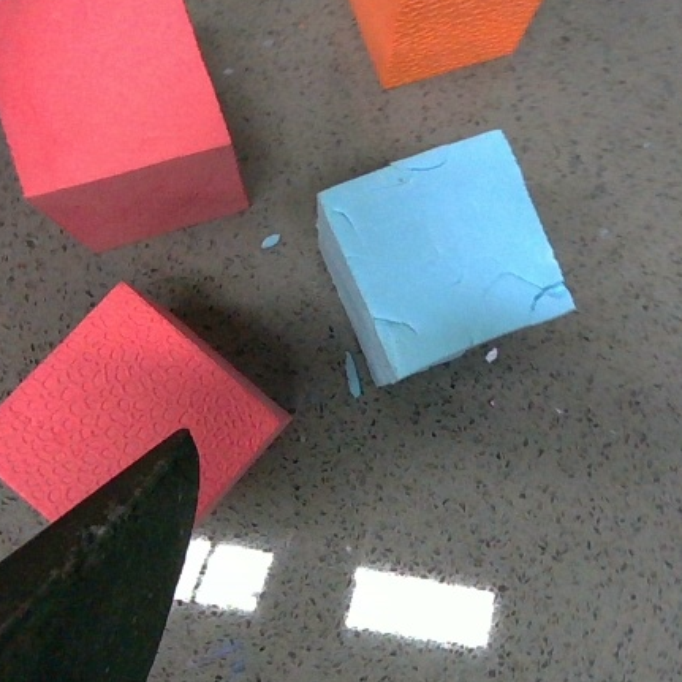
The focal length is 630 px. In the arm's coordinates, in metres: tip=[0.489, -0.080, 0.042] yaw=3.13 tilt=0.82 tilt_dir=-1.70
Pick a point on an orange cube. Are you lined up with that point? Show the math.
Orange cube: pixel (440, 7)
Going straight down, the gripper lands at: (373, 497)
Error right in the image ≈ 0.010 m
Error up in the image ≈ 0.156 m
Image right, in the arm's axes = (cos(yaw), sin(yaw)) = (cos(3.13), sin(3.13)) = (-1.000, 0.012)
Image up, in the arm's axes = (-sin(yaw), cos(yaw)) = (-0.012, -1.000)
Move = error right × image right + error up × image up = 0.010 × (-1.000, 0.012) + 0.156 × (-0.012, -1.000) = (-0.012, -0.156) m
Goal = tip + move = (0.489, -0.080) + (-0.012, -0.156) = (0.477, -0.236) m
Length of the move = √((-0.012)² + (-0.156)²) = 0.156 m
Lined up (within 0.02 m)? 0.156 ≥ 0.02, so no
